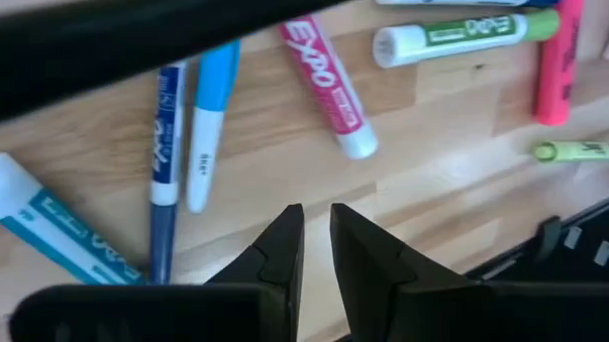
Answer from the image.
Question: How far must the arm move sideways so the gripper is aligned with the blue-capped marker located at (219, 60)?
(1) right 37mm (2) left 37mm
Answer: 2

Question: How far do I need to slide sideways to line up with the blue cap located at (540, 2)?
(1) right 126mm (2) left 126mm
Answer: 1

Question: How far forward must the end effector still travel before its fingertips come level with the blue cap located at (540, 2)?
(1) 310mm (2) 175mm (3) 56mm (4) 99mm
Answer: 4

Question: Which direction, up or down in its own view, must the hand go to point right at the blue cap located at (540, 2)?
(1) up (2) down
Answer: 1

Question: After a 50mm push forward along its pointing axis, is the end effector still shy of the blue-capped marker located at (219, 60)?
(1) No (2) Yes
Answer: 1

